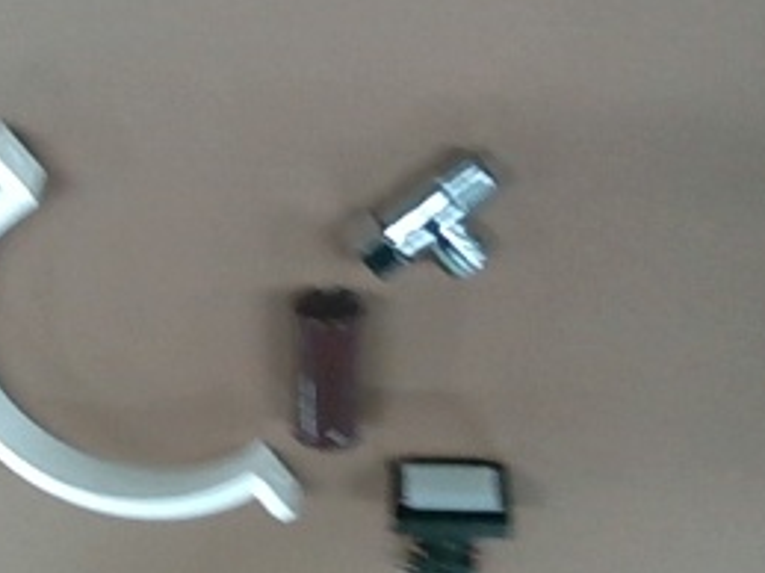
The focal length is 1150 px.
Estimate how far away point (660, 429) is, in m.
0.49
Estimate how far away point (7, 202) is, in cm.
43.5
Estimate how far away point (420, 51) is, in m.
0.43
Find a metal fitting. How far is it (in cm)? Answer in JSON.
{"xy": [426, 222], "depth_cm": 43.6}
